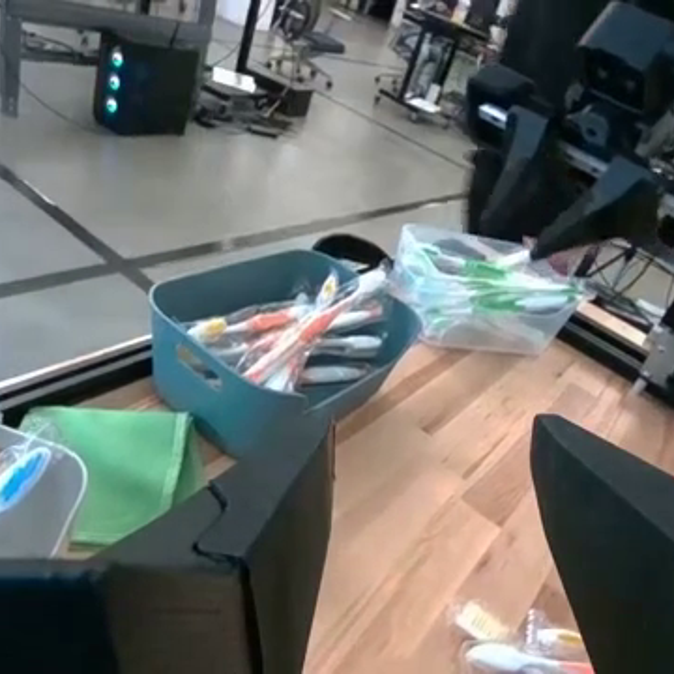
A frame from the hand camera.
Which way, left or right, is the correct direction to pan the camera to centre the blue toothbrush at (x=17, y=480)?
Left
Ignoring the half of the frame that the part of the green cloth at (x=133, y=446) is in, which half remains to look at, right or left?
Right
